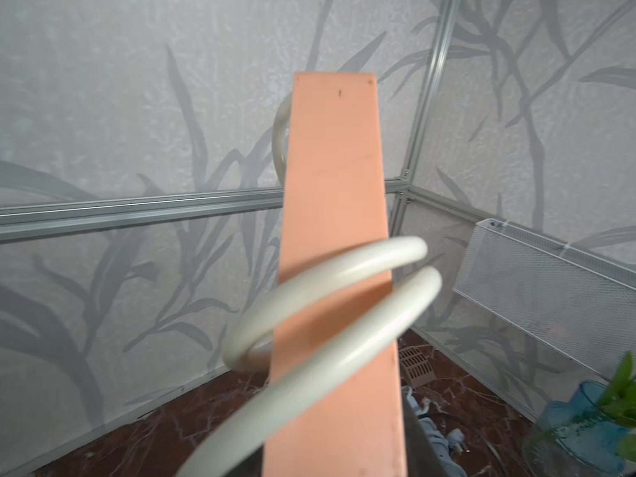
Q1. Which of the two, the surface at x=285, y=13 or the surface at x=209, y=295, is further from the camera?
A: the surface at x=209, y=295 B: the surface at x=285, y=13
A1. A

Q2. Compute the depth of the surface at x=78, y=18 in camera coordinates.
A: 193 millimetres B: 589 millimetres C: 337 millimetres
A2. C

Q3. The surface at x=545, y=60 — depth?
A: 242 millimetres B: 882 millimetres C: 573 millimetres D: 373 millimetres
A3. C

